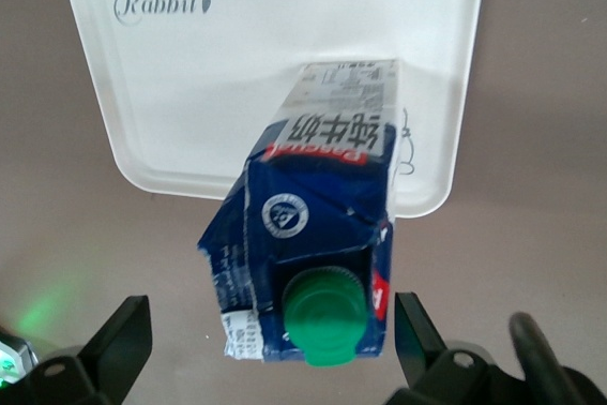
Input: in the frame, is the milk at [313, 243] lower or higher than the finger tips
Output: The milk at [313, 243] is higher in the frame.
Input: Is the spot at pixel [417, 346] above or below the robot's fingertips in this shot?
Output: In the shot, the spot at pixel [417, 346] is below the robot's fingertips.
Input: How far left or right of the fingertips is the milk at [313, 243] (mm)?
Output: For the milk at [313, 243]: 15 millimeters right.
